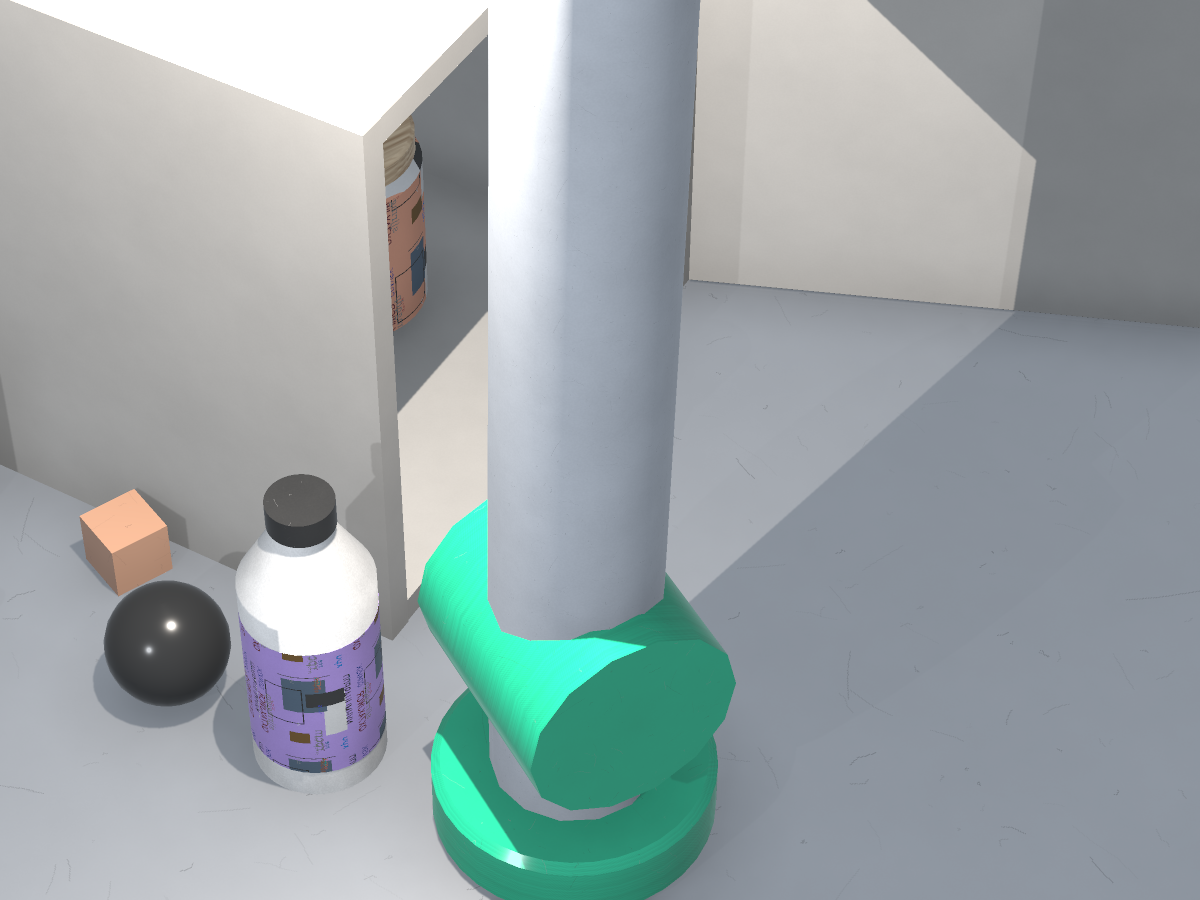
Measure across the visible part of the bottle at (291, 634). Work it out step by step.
Real span ≈ 5.9 cm
Endpoints: (241, 638), (380, 629)
Apparent span = √((380 - 241)² + (638 - 629)²) = 139 px
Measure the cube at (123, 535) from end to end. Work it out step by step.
Real span ≈ 4.1 cm
Endpoints: (107, 503), (146, 581)
Apparent span = √((146 - 107)² + (581 - 503)²) = 87 px
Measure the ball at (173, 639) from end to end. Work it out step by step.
Real span ≈ 5.5 cm
Endpoints: (110, 671), (223, 615)
Apparent span = √((223 - 110)² + (671 - 615)²) = 126 px
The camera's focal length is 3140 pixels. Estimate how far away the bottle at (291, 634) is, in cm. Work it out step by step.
Distance from the camera = focal length × real span / apparent span = 3140 × 5.9 / 139 = 133.3 cm
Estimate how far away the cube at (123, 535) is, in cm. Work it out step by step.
Distance from the camera = focal length × real span / apparent span = 3140 × 4.1 / 87 = 148.0 cm
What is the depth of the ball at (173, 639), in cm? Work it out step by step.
Distance from the camera = focal length × real span / apparent span = 3140 × 5.5 / 126 = 137.1 cm
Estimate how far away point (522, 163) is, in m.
1.092
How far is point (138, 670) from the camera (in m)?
1.389
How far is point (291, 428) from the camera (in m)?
1.387
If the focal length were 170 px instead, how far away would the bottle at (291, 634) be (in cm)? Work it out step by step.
Distance from the camera = focal length × real span / apparent span = 170 × 5.9 / 139 = 7.2 cm
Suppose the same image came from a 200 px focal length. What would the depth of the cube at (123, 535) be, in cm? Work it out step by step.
Distance from the camera = focal length × real span / apparent span = 200 × 4.1 / 87 = 9.4 cm
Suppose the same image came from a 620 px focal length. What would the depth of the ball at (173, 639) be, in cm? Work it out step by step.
Distance from the camera = focal length × real span / apparent span = 620 × 5.5 / 126 = 27.1 cm
